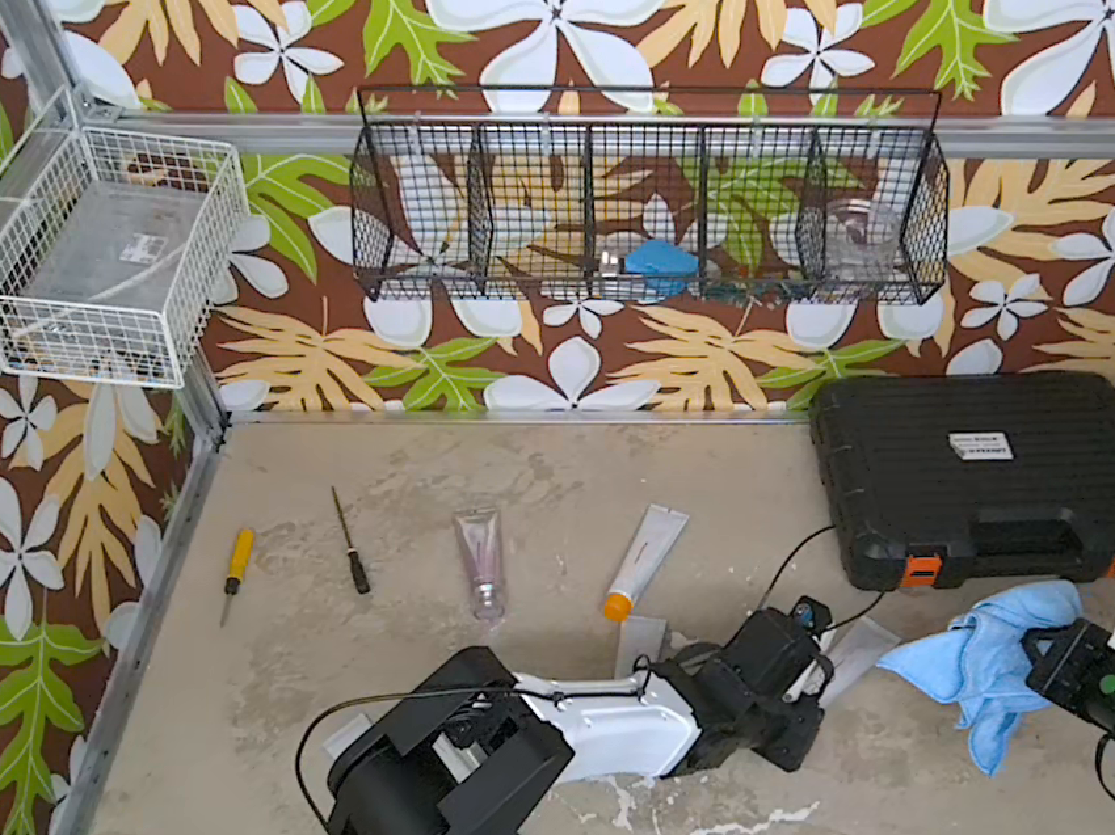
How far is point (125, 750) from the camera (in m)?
0.97
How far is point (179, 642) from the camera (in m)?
1.04
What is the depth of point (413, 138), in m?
0.94
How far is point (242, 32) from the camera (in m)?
0.89
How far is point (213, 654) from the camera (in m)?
1.03
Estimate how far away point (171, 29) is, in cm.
89.2
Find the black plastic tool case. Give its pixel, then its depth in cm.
(947, 477), 110.2 cm
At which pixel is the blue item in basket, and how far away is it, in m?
(664, 265), 0.963 m
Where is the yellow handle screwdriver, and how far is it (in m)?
(244, 544), 1.093 m
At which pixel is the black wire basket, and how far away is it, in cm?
(508, 195), 100.5 cm
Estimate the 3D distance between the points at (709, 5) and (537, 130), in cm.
19.3
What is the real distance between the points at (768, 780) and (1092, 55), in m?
0.76
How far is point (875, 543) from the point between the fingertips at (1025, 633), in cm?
22.2
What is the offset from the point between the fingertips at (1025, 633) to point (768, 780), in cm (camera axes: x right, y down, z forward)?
-20.2, 15.6, 11.2
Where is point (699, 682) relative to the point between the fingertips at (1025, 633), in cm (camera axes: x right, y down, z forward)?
-28.0, 3.4, -3.9
